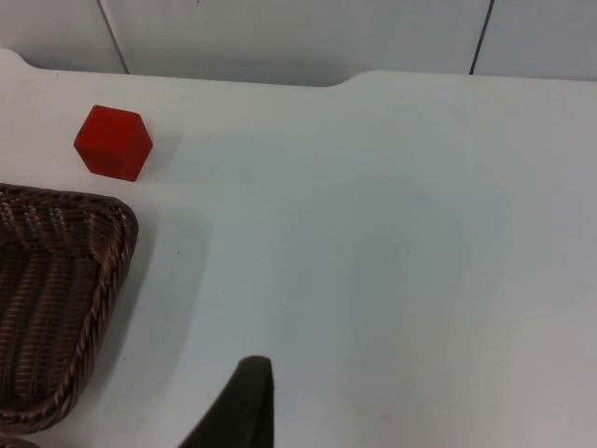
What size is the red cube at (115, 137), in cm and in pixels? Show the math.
Actual size: about 7.1 cm
Edges: (98, 173), (129, 111)
Size in pixels = sqrt((129 - 98)^2 + (173 - 111)^2) = 69 px
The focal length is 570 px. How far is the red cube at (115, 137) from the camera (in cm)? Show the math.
Distance from the camera = focal length * actual size / size in pixels = 570 * 7.1 / 69 = 58.7 cm
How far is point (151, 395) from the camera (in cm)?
46.5
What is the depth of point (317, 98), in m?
0.615
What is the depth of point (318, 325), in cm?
48.7
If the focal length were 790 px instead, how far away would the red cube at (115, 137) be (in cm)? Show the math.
Distance from the camera = focal length * actual size / size in pixels = 790 * 7.1 / 69 = 81.3 cm
